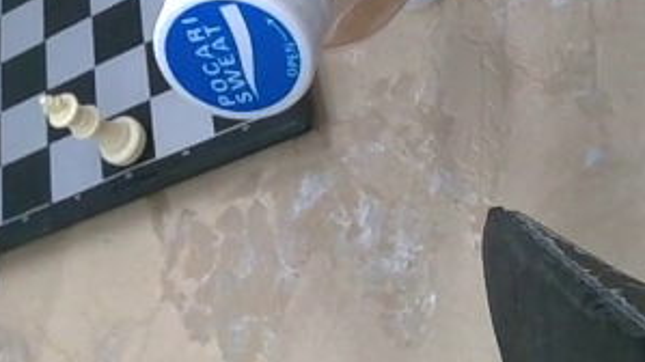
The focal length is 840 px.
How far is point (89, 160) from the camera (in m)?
0.45
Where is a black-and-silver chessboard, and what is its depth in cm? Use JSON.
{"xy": [59, 18], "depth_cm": 50.7}
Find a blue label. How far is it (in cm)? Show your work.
Pixel: (231, 54)
Opposite edges: (166, 33), (299, 78)
Span in the image = √((299 − 166)² + (78 − 33)²) = 140 px
True span ≈ 2.5 cm
Distance = focal length × true span ÷ span in the image = 840 × 2.5 ÷ 140 = 15.0 cm
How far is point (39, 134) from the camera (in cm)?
47.7
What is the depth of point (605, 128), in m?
0.34
